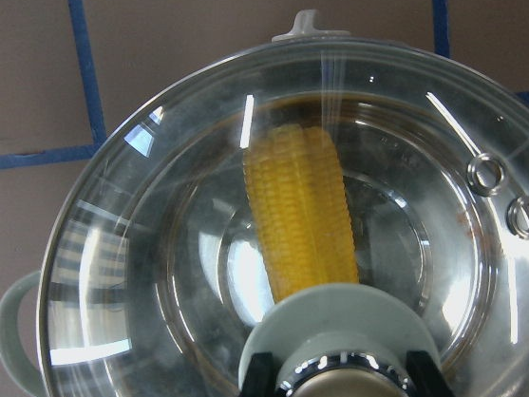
What lateral and vertical jog brings the TCP onto the line toward the corn seen at (299, 208)? [centimetres] Return JSON. Positive means right and up.
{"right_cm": -1.6, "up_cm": 5.6}

Along the gripper's pointing direction, would the corn seen at (299, 208) lie beyond a 3 cm advance? Return JSON.
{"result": true}

